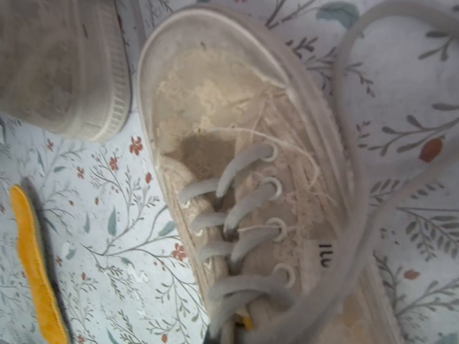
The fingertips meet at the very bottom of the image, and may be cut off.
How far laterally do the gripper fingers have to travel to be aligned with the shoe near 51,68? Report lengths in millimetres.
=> left by 119 mm
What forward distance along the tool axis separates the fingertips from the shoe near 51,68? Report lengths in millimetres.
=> 115 mm
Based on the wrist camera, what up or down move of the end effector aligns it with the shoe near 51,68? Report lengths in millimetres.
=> up by 92 mm
